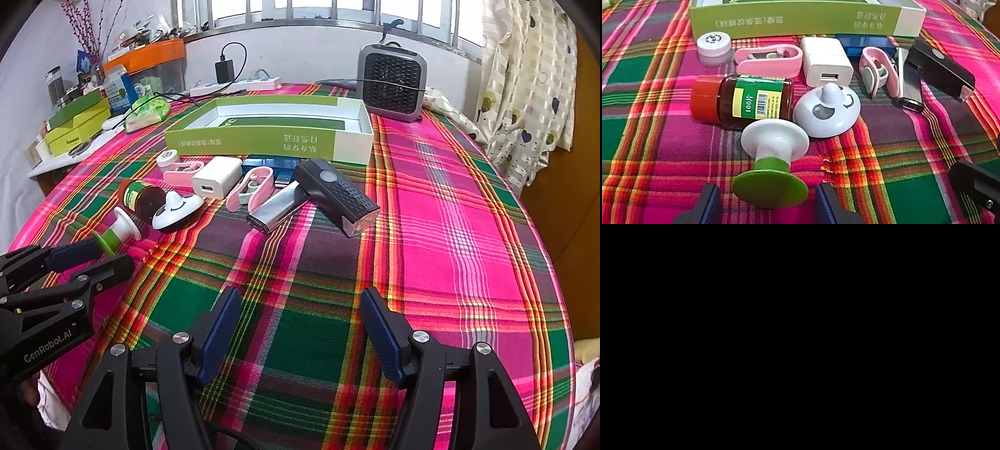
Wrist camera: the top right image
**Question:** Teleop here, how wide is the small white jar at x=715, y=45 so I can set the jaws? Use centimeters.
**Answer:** 2.7 cm

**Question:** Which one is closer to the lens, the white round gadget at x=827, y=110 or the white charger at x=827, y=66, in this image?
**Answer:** the white round gadget

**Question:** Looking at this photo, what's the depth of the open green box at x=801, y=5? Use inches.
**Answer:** 8.1 in

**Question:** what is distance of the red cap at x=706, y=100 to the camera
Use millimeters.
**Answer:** 139 mm

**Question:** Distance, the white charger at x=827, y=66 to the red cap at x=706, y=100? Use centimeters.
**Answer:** 8.5 cm

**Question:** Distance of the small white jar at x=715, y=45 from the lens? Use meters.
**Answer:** 0.188 m

